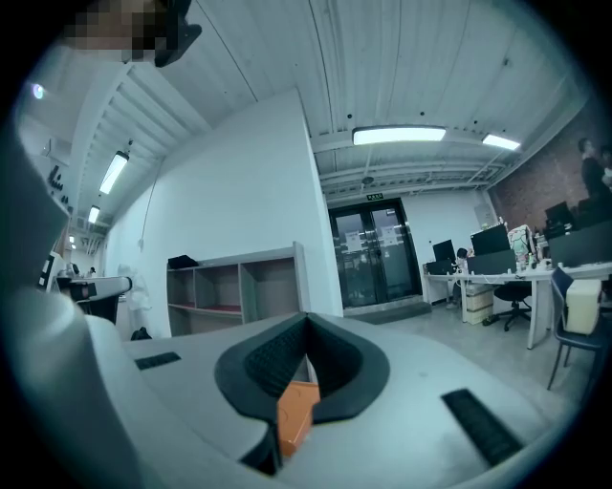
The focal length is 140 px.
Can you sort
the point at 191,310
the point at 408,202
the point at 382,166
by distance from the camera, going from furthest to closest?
the point at 408,202 → the point at 382,166 → the point at 191,310

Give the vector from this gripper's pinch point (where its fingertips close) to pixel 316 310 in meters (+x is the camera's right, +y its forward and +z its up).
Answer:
(0.049, 0.477, -0.257)

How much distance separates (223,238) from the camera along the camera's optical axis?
766 mm

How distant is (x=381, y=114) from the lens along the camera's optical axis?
130.3 cm

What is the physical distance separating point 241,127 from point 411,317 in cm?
386.9

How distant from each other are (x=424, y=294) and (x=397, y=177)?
2619 mm

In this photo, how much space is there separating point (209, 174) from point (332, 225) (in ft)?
9.215

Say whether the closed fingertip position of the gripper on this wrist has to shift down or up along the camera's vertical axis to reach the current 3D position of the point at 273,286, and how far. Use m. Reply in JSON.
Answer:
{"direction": "down", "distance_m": 0.168}

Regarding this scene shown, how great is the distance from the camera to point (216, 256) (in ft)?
2.467

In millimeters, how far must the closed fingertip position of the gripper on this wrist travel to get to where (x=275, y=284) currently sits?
586

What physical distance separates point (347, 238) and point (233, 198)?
281.5cm

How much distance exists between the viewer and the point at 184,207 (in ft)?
3.030

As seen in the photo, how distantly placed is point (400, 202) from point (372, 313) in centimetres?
261.2

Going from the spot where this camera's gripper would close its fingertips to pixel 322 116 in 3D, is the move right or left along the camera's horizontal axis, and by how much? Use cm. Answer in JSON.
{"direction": "right", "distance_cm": 18.7}

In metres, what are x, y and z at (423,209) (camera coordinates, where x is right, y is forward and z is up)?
(2.749, 2.826, 0.711)

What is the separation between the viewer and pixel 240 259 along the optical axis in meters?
0.712

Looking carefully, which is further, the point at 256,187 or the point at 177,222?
the point at 177,222

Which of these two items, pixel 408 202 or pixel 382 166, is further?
pixel 408 202

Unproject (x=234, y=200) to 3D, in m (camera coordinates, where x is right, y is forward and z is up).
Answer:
(-0.443, 0.806, 0.242)

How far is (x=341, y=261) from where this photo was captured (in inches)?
125.17

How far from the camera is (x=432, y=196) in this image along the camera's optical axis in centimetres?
280.1

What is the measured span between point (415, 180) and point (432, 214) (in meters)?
0.895

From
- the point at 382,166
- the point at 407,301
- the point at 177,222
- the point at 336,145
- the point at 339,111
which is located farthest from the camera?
the point at 407,301

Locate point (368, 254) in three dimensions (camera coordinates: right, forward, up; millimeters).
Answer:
(1379, 3068, -337)

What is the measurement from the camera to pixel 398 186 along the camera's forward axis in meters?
2.805

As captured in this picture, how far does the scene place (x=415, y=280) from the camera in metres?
2.699
